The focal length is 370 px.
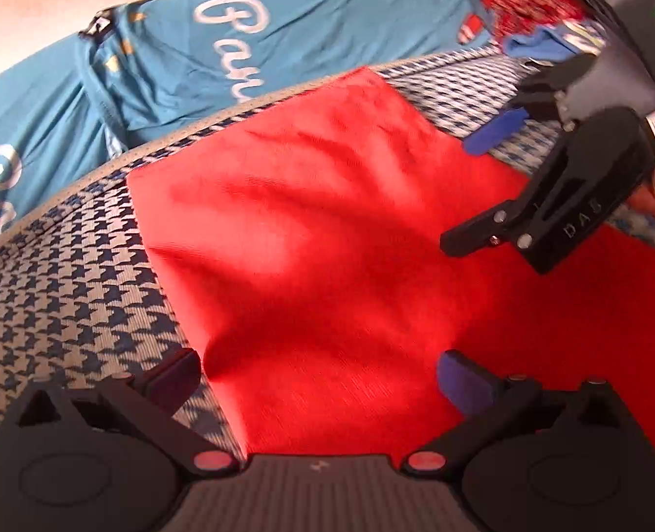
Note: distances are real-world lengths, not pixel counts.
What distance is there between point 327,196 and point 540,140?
23.2 centimetres

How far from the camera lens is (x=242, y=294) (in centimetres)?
18.1

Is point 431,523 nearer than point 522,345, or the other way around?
point 431,523

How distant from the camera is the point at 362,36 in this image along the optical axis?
421 millimetres

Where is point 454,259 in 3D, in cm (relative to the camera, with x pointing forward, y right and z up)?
(19.3, 7.0, 0.4)

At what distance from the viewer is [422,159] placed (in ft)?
0.836

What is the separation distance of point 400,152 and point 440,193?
4.8cm

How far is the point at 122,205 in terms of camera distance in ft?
0.914

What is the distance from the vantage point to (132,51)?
0.951ft

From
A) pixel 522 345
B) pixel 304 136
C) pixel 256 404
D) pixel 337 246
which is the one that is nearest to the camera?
pixel 256 404

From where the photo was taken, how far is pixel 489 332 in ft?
0.540

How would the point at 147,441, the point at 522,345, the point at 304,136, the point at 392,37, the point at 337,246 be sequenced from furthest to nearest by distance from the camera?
the point at 392,37, the point at 304,136, the point at 337,246, the point at 522,345, the point at 147,441

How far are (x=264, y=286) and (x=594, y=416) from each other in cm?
15.6

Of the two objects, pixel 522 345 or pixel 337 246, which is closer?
pixel 522 345

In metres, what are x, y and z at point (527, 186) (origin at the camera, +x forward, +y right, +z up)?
(0.155, 0.097, 0.039)

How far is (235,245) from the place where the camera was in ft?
0.664

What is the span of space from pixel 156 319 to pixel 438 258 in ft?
0.537

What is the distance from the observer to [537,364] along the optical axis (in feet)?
0.495

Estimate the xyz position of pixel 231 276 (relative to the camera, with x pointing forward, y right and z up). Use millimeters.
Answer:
(190, -51, -5)

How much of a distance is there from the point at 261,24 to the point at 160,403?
1.362 feet

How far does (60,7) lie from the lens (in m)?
0.263

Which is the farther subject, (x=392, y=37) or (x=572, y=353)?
(x=392, y=37)
